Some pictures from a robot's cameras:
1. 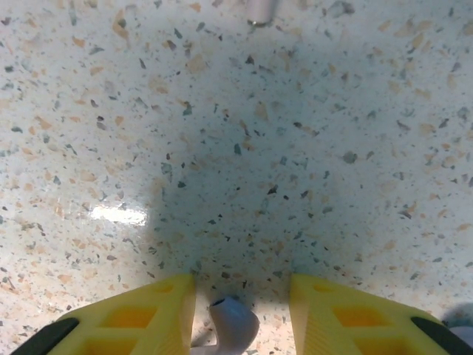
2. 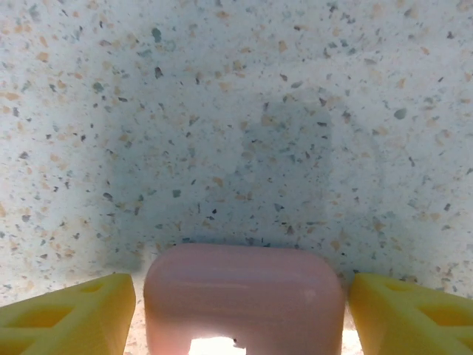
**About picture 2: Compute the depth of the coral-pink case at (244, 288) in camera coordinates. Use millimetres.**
80 millimetres.

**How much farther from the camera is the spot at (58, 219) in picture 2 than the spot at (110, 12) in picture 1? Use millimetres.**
37 millimetres.

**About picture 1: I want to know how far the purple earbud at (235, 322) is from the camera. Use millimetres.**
89 millimetres.

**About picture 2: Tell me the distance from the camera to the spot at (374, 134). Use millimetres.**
87 millimetres.

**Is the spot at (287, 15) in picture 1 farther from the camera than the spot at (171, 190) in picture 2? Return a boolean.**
False

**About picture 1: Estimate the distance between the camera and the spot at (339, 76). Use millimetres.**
72 millimetres.

